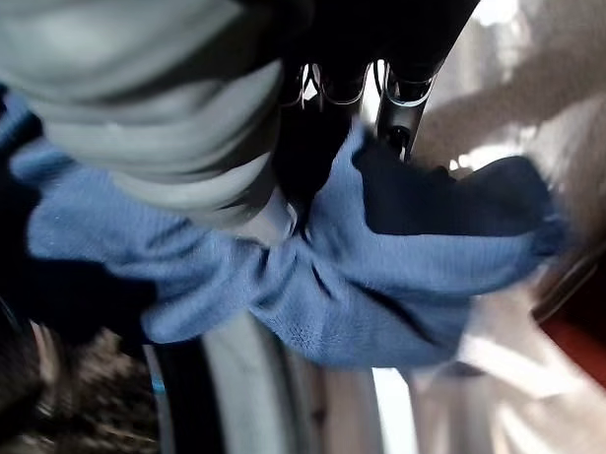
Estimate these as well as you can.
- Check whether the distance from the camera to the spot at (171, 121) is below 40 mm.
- No
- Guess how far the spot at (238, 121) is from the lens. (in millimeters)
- About 64 mm
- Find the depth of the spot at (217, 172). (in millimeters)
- About 72 mm
